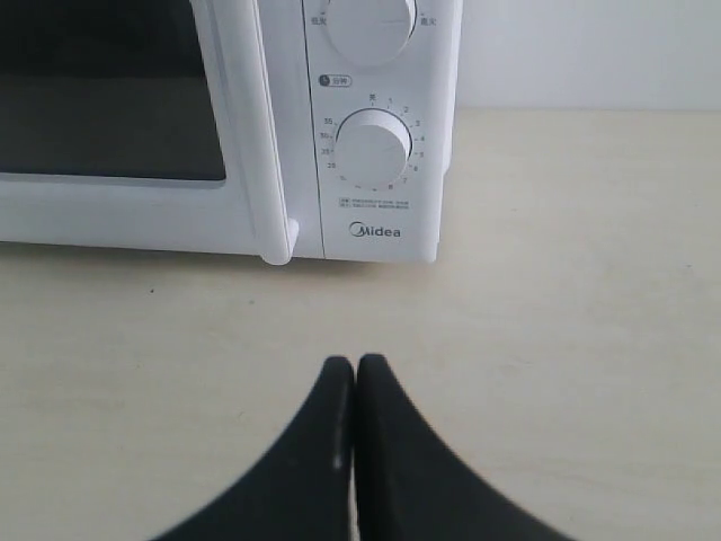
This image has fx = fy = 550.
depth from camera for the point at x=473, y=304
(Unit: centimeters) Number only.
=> 38.7
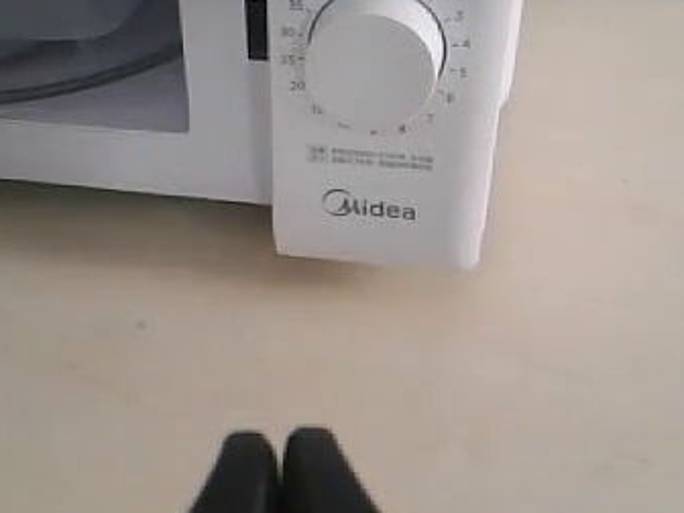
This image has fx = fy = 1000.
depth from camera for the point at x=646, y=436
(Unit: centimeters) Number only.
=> 35.5
